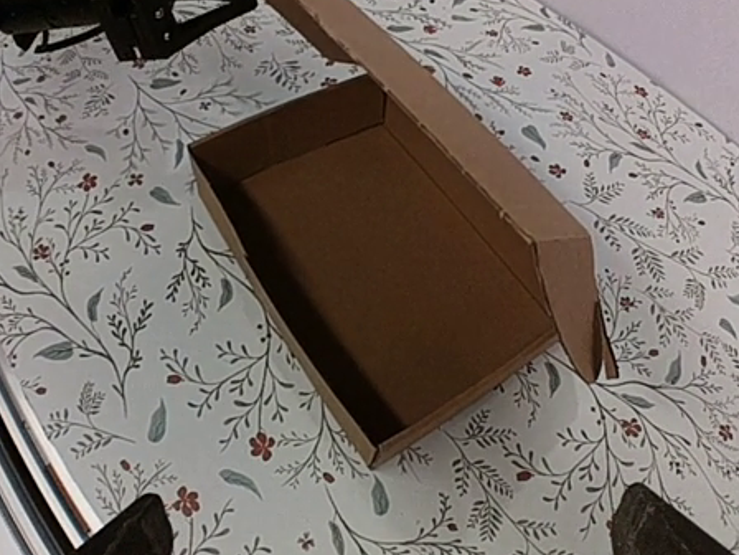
How much more distant from the viewpoint is the spot at pixel (91, 151) than the spot at pixel (396, 443) in millimeters?
Answer: Roughly 144 mm
Estimate the true distance between the spot at pixel (18, 152) and the spot at pixel (106, 258). Give it in millimeters.
Answer: Roughly 172 mm
If I'm looking through this camera, how far away is the spot at pixel (84, 237) in millimeters?
Answer: Roughly 424 mm
The spot at pixel (91, 151) and the spot at pixel (56, 403): distance in millimeters?
Answer: Roughly 238 mm
How far are the spot at pixel (738, 180) and the spot at pixel (84, 237) from each other in millimeters?
Answer: Roughly 646 mm
